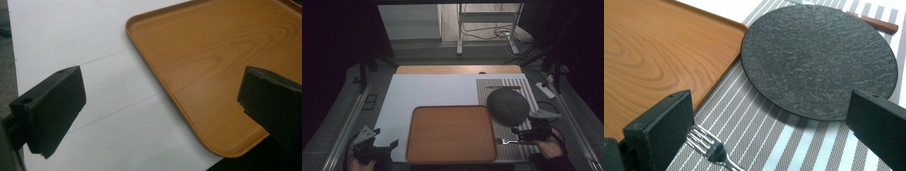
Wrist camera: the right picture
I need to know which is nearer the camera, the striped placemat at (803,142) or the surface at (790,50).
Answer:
The striped placemat at (803,142)
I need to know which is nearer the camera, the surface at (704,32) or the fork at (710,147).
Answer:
The fork at (710,147)
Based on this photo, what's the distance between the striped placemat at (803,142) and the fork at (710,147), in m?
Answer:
0.106 m
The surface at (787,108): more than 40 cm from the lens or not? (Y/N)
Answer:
N
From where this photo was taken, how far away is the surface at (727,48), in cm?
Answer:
25.1 cm
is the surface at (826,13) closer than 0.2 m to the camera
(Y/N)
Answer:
N
